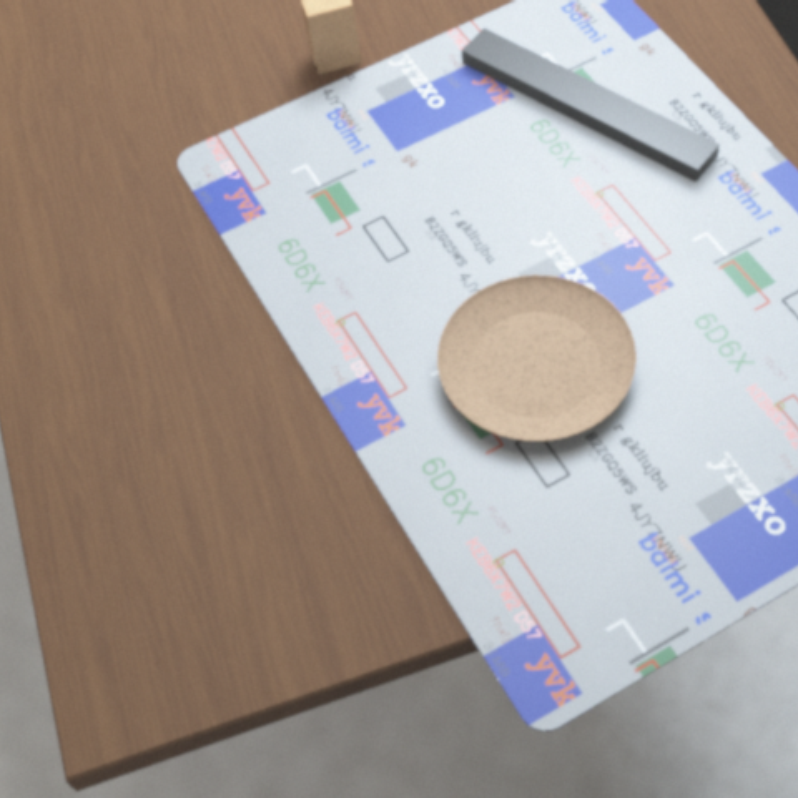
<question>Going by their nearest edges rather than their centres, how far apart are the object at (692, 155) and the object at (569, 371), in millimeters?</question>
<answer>146</answer>
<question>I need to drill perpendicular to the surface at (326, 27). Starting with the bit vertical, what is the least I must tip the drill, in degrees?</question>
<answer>90</answer>
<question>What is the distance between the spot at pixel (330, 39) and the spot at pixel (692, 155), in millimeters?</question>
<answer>328</answer>
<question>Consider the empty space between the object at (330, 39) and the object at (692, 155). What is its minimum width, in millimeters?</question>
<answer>90</answer>
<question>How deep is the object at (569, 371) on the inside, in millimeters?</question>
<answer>13</answer>
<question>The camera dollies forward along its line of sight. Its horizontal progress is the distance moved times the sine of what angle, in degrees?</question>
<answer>32</answer>
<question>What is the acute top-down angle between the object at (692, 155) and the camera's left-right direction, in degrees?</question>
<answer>39</answer>
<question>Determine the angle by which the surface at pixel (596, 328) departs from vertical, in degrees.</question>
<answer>70</answer>
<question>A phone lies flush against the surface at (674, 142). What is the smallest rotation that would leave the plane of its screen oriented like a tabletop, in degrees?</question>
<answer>0</answer>
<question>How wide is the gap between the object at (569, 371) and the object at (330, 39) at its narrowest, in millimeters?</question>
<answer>284</answer>
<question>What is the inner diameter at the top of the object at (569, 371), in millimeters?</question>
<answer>145</answer>
